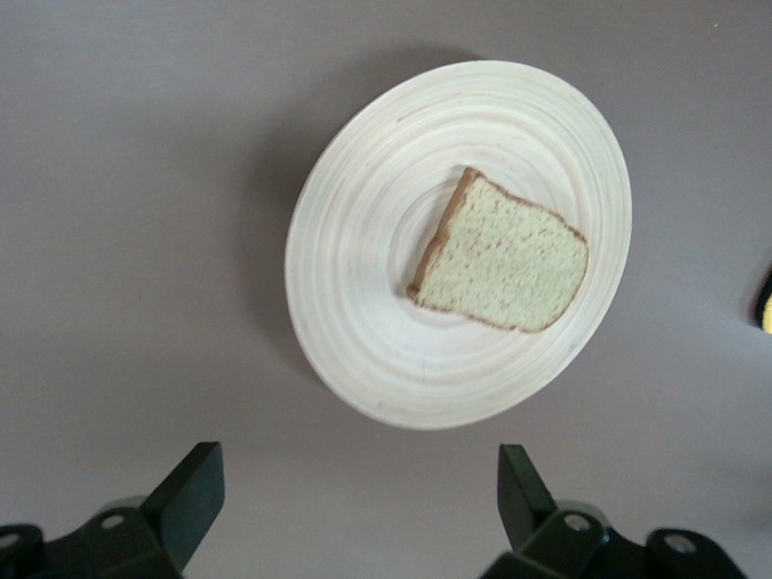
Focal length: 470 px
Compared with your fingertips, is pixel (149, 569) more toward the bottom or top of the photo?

Pixel (149, 569) is closer to the bottom edge than the fingertips.

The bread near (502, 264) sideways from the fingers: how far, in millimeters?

107 mm right, roughly.

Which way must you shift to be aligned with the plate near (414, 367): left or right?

Right, judging by the image.

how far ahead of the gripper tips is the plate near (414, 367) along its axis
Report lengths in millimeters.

Estimated 259 mm.

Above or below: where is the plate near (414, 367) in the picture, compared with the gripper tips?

The plate near (414, 367) appears above the gripper tips in the picture.

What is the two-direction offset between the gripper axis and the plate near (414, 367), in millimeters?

The gripper should go 32 mm right and 26 mm down.

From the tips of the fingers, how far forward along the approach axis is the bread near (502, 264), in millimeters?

247 mm forward.

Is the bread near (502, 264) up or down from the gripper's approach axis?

The gripper should go up.

